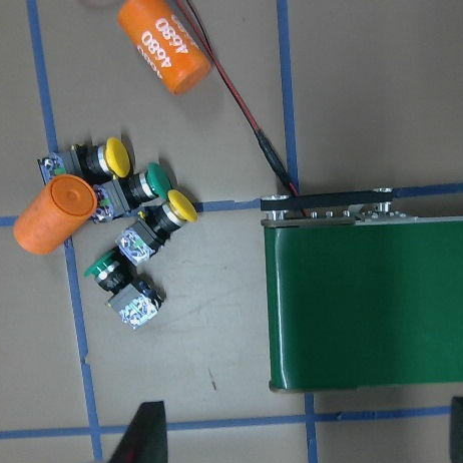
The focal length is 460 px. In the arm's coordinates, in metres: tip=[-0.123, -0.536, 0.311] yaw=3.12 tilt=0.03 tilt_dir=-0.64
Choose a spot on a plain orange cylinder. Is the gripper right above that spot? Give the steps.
Plain orange cylinder: pixel (66, 202)
Going straight down, the gripper lands at: (291, 279)
Offset right in the picture ≈ -0.201 m
Offset up in the picture ≈ 0.072 m
Picture right, in the arm's axes = (cos(yaw), sin(yaw)) = (cos(3.12), sin(3.12)) = (-1.000, 0.022)
Picture up, in the arm's axes = (-sin(yaw), cos(yaw)) = (-0.022, -1.000)
Move = offset right · picture right + offset up · picture up = -0.201 · (-1.000, 0.022) + 0.072 · (-0.022, -1.000) = (0.199, -0.076) m
Target = tip + move = (-0.123, -0.536) + (0.199, -0.076) = (0.076, -0.612) m
Distance to move = √(0.199² + (-0.076)²) = 0.213 m
Lined up (within 0.02 m)? 0.213 ≥ 0.02, so no
